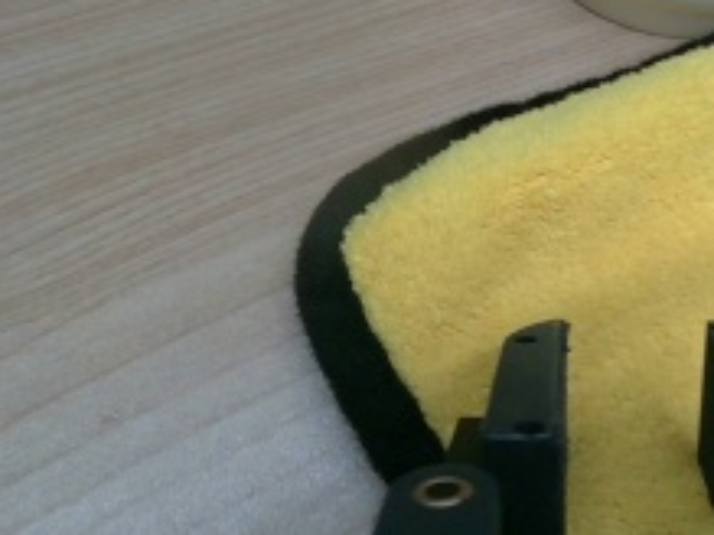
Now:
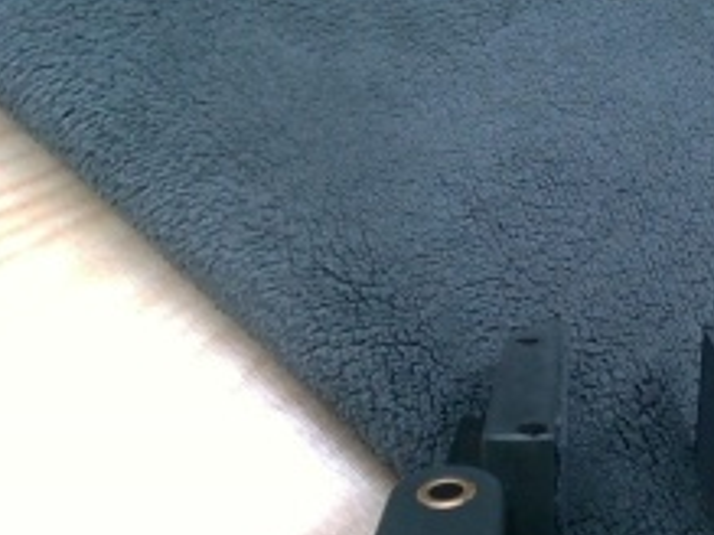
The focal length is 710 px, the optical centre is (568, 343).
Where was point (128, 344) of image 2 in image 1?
out of view
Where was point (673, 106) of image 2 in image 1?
out of view
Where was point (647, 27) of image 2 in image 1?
out of view
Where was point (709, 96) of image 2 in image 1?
out of view
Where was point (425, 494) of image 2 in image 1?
on the gripper
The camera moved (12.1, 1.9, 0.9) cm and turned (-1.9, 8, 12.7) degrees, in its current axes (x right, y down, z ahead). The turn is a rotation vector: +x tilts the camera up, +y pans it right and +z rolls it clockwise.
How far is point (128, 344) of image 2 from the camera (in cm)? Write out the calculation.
Same point in image 1: out of view, so can't triangulate
Depth: about 11.9 cm
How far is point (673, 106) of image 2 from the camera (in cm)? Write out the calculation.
Same point in image 1: out of view, so can't triangulate
Depth: about 14.7 cm
